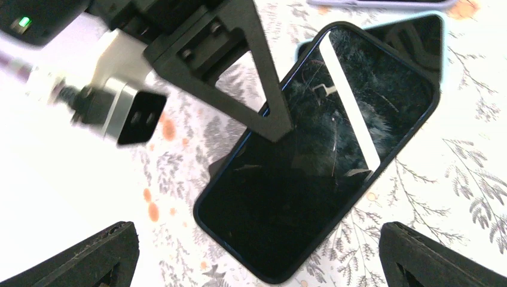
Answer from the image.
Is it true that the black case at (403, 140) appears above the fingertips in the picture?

yes

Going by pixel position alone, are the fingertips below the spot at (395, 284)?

no

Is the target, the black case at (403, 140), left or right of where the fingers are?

right

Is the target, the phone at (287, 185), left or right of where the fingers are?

right

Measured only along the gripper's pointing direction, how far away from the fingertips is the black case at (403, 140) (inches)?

roughly 2.1 inches

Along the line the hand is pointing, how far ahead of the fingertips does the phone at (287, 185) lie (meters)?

roughly 0.055 meters

